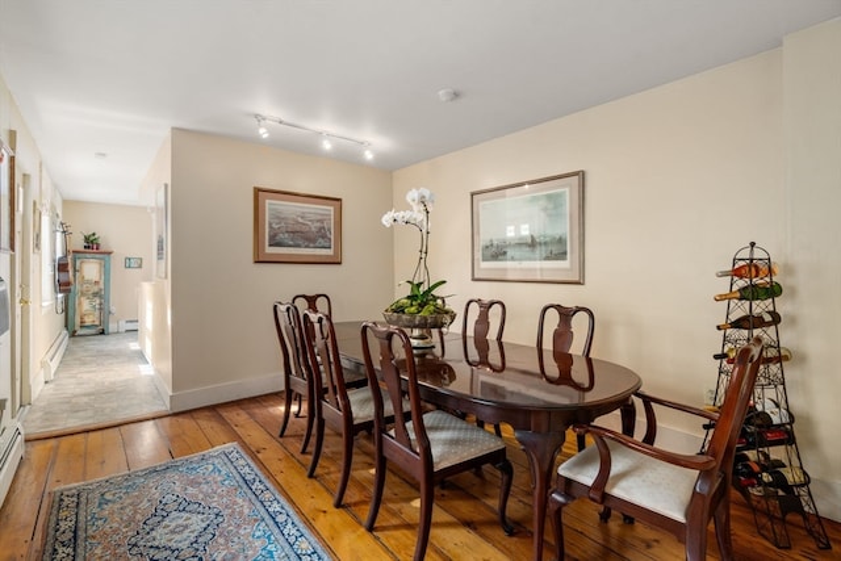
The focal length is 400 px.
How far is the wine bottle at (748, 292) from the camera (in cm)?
207.6
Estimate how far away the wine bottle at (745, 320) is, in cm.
206.2
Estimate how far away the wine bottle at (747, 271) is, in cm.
208.4
